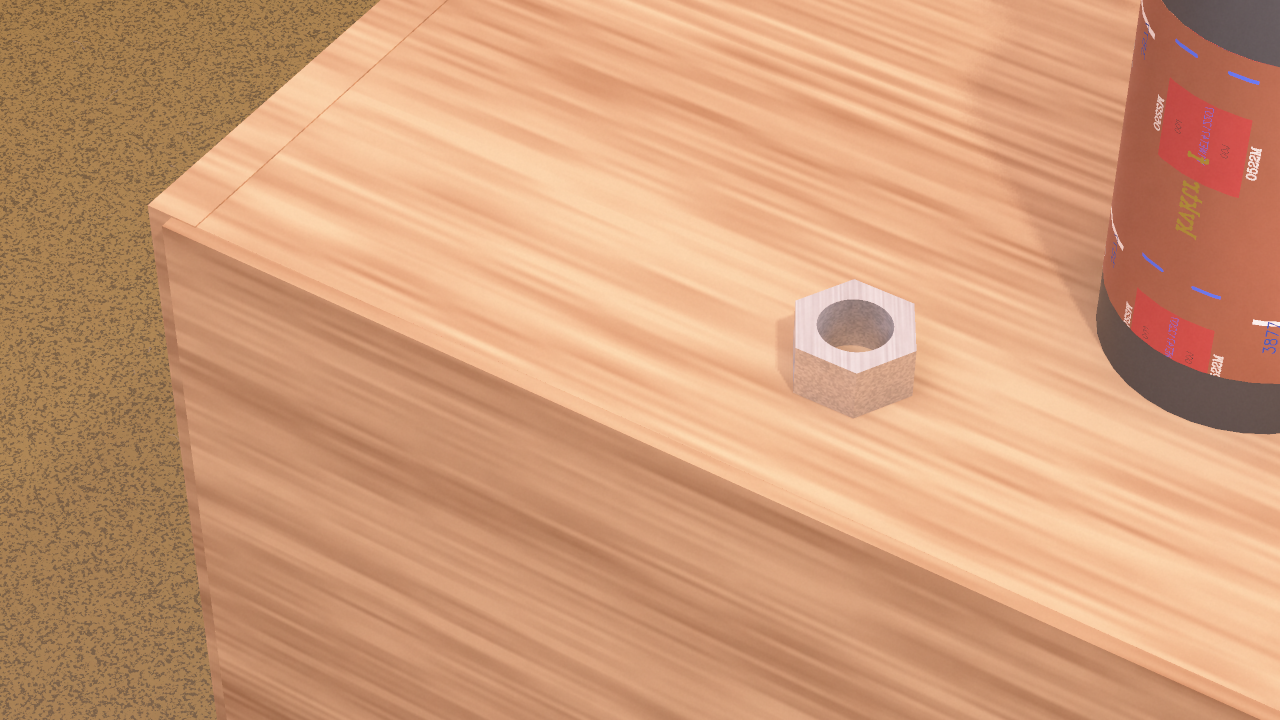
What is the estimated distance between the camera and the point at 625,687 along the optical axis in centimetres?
72.8

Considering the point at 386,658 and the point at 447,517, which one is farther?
the point at 386,658

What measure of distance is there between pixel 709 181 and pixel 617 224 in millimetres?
26

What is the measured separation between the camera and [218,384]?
74.5 centimetres

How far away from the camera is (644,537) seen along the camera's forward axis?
0.689 metres

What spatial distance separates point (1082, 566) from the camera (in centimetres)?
64.4

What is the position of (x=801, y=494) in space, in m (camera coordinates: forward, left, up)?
(0.658, -0.034, -0.028)

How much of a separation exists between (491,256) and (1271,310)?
0.175 meters

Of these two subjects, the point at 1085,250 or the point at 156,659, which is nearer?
the point at 1085,250

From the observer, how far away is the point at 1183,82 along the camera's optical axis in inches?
24.51

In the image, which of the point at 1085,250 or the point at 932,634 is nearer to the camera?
the point at 932,634

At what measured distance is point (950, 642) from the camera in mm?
653

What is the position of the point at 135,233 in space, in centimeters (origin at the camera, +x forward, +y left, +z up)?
(150.1, 24.0, 6.0)

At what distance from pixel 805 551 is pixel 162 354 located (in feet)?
2.694

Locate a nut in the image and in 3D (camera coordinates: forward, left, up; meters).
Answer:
(858,326), at (0.687, -0.047, 0.007)

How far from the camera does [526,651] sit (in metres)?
0.741

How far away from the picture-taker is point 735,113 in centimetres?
74.9

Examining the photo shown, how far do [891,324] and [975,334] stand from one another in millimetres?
25
